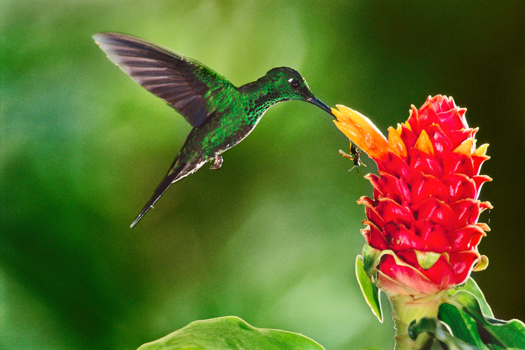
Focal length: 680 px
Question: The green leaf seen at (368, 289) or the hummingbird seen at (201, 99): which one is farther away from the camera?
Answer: The hummingbird is further away.

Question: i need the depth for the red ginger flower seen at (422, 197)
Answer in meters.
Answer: Looks like 0.237 meters.

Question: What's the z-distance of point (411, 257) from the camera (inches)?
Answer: About 9.4 inches from the camera.

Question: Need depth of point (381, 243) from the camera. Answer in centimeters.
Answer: 24.2 centimeters, roughly.

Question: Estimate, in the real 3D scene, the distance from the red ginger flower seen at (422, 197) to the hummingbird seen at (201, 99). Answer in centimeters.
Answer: Roughly 13.1 centimeters in a straight line.

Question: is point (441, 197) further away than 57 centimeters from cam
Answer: No.

